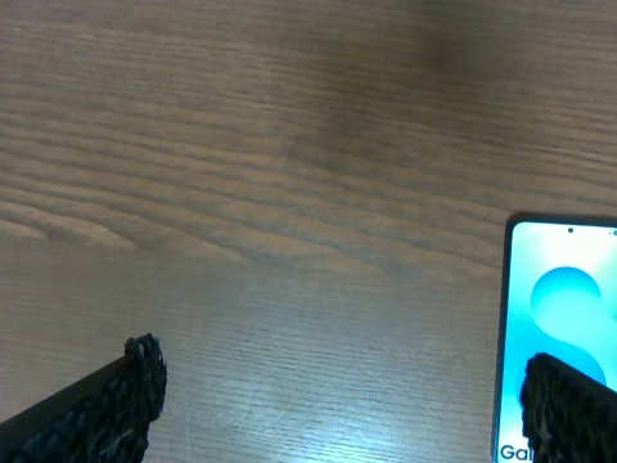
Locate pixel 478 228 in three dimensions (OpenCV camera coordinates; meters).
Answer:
(0.109, -0.002, 0.259)

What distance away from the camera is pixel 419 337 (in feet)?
0.86

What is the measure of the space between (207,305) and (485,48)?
245mm

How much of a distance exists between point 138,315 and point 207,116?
13.7 centimetres

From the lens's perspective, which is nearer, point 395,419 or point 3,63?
point 395,419

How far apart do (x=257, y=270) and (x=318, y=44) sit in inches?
5.99

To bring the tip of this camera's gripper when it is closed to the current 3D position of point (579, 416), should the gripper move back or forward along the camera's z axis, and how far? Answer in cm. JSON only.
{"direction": "back", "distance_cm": 1.9}

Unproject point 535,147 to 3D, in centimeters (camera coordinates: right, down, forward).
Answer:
(14.6, -5.4, 25.6)

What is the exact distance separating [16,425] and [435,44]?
0.28 m

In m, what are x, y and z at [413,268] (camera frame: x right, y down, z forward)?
(0.067, 0.023, 0.263)

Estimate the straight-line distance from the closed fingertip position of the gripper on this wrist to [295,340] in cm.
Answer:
17.9

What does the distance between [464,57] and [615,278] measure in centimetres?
16.8

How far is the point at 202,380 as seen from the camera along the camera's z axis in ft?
0.90

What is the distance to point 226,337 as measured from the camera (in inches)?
10.79

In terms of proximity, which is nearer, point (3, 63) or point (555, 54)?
point (555, 54)

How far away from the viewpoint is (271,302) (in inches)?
10.69

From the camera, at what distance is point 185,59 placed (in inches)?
11.04

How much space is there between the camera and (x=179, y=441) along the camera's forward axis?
276mm

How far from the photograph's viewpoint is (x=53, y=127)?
0.947ft

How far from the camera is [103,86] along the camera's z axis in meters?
0.29

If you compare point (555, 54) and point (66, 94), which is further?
point (66, 94)

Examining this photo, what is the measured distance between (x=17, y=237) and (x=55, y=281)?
39mm

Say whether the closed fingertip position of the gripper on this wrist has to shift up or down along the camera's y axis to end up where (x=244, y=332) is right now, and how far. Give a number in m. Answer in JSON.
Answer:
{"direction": "down", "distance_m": 0.031}

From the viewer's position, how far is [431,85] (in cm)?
26.4

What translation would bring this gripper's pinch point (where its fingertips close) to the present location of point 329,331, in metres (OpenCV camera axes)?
(0.007, 0.030, 0.172)
